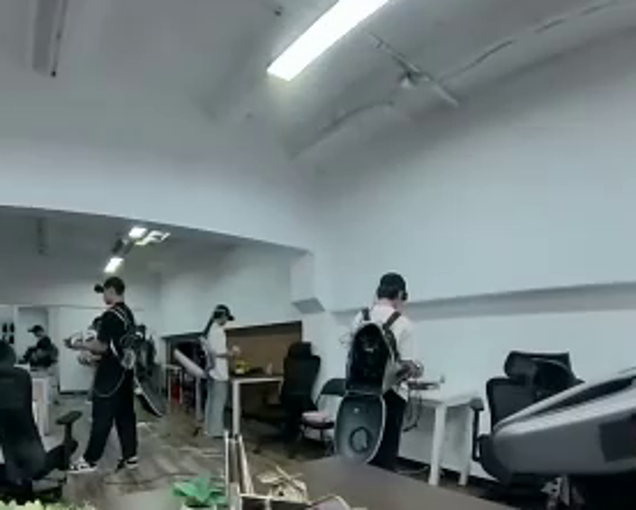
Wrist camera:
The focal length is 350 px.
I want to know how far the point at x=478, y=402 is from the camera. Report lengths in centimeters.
209.3 centimeters.
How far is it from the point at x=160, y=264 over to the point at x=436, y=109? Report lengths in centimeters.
528.4 centimeters.
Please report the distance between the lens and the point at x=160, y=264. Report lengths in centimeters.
624.5 centimeters.
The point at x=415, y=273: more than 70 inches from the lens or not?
Yes.
